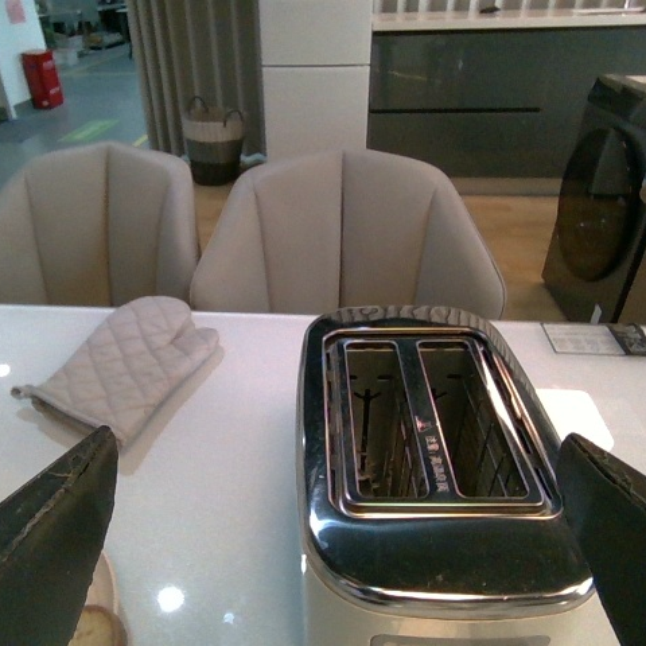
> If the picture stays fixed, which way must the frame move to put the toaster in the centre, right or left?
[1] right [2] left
[1] right
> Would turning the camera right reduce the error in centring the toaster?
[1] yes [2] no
[1] yes
